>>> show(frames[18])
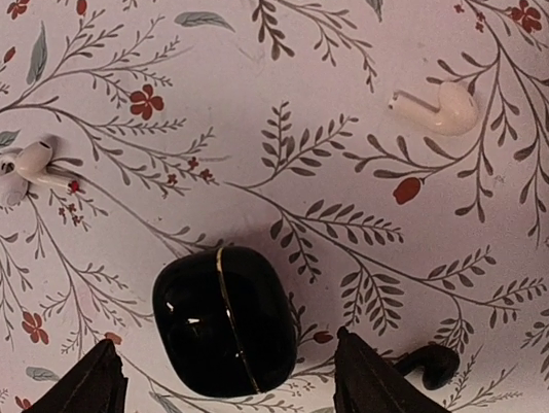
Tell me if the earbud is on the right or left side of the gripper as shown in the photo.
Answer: right
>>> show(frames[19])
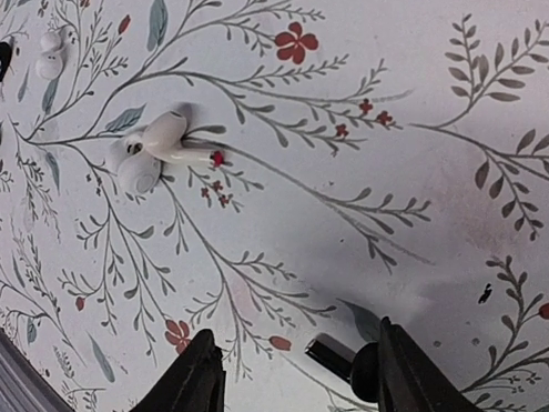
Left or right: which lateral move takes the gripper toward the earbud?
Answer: left
